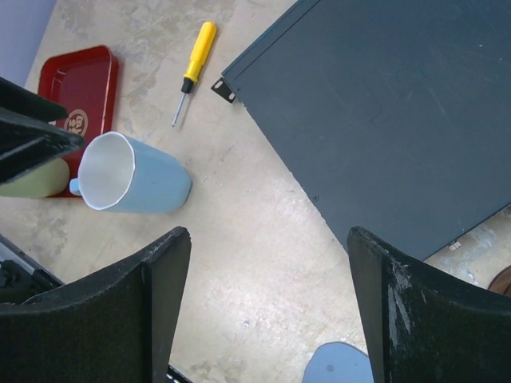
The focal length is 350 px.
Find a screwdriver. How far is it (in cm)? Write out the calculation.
Location: (207, 31)
Edges: (171, 126), (211, 22)
Size in pixels = sqrt((211 - 171)^2 + (126 - 22)^2) = 111 px
Actual size ≈ 14.7 cm
Distance = focal length * actual size / size in pixels = 350 * 14.7 / 111 = 46.4 cm
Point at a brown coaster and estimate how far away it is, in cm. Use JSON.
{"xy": [506, 282], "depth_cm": 29.5}
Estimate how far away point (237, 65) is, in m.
0.392
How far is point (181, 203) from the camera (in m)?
0.443
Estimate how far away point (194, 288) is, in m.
0.428
